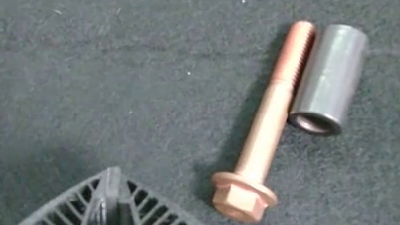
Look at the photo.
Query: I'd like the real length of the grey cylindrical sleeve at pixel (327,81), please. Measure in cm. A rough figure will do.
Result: Approximately 4 centimetres.
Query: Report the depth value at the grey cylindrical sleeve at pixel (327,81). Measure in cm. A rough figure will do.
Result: I'd say 14 centimetres.
